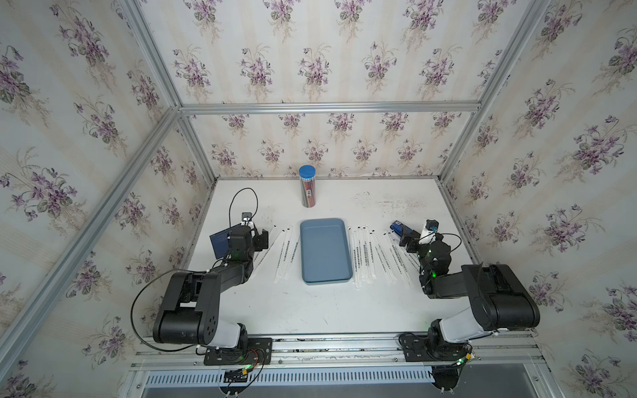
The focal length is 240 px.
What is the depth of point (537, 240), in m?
0.78
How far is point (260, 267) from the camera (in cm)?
92.5
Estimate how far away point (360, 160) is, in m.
1.21
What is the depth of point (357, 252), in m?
0.97
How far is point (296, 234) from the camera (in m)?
1.02
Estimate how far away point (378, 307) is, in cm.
84.5
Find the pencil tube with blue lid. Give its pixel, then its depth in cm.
(307, 173), 97.8 cm
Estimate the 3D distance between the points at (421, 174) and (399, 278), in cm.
62.5
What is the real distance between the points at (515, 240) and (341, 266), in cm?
62.7
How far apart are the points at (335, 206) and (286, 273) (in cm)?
37.9
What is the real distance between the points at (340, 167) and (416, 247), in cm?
57.0
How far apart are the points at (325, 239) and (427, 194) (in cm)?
56.7
